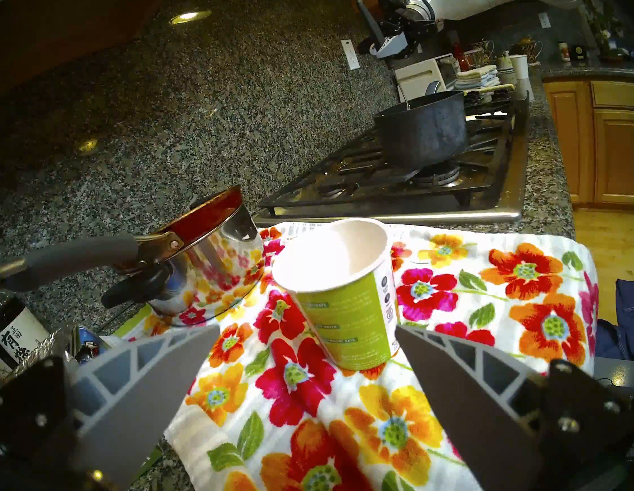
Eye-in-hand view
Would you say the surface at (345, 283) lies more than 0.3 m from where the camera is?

no

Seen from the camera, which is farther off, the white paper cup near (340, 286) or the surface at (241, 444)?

the surface at (241, 444)

